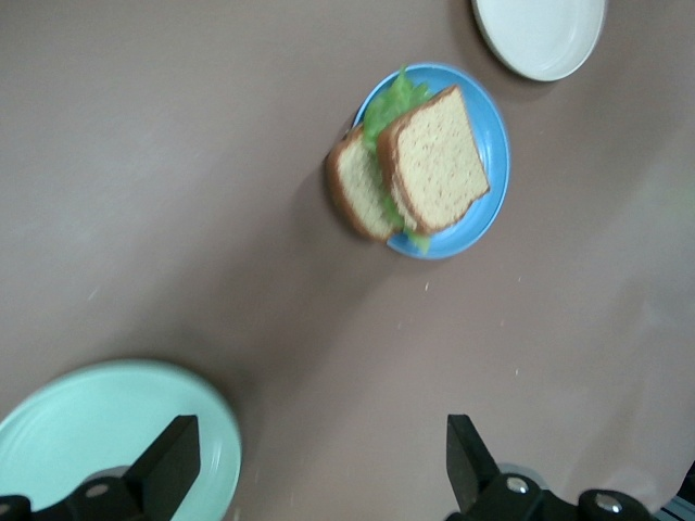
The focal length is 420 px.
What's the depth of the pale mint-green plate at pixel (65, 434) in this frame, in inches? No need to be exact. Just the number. 14
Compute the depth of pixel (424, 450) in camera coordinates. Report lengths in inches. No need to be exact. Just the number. 20
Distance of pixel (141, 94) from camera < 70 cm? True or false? true
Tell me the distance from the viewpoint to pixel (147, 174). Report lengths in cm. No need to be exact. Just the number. 36
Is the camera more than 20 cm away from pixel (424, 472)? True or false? true
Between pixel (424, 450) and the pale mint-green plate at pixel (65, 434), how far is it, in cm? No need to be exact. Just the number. 38
